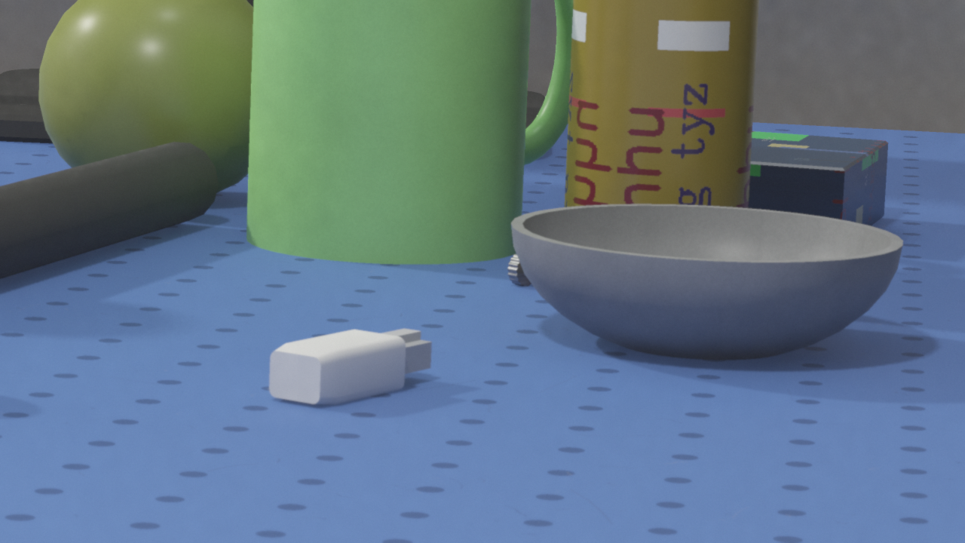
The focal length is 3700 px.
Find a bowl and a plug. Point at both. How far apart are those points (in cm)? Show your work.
Bowl: pixel (705, 289), depth ≈ 92.2 cm
Plug: pixel (347, 366), depth ≈ 87.1 cm
Gap across the image ≈ 8.9 cm
Depth gap = 92.2 - 87.1 = 5.1 cm
Total distance = √(gap across the image² + depth gap²) = √(8.9² + 5.1²) = 10.3 cm
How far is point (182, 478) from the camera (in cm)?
78.5
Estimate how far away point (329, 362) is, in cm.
86.7
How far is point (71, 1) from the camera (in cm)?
163.2
